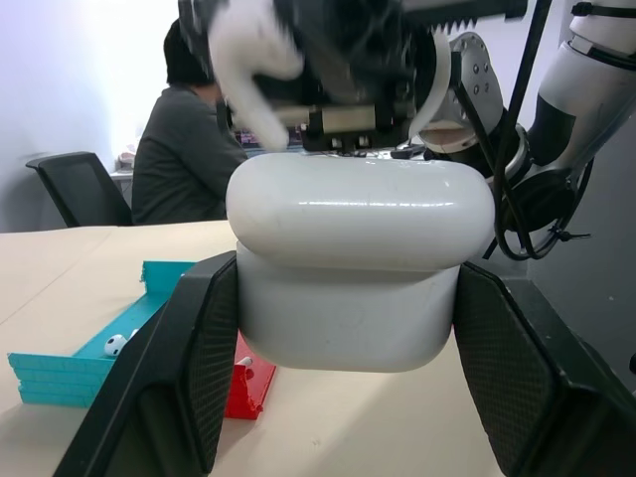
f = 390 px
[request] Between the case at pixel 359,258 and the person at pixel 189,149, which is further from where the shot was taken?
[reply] The person.
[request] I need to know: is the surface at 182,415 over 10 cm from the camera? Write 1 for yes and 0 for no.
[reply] 0
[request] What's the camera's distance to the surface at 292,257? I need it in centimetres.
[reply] 7.7 cm.
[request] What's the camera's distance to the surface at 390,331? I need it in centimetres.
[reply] 8.5 cm.
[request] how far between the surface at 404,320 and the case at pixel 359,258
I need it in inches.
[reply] 0.8 in.
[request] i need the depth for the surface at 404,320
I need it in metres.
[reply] 0.085 m.
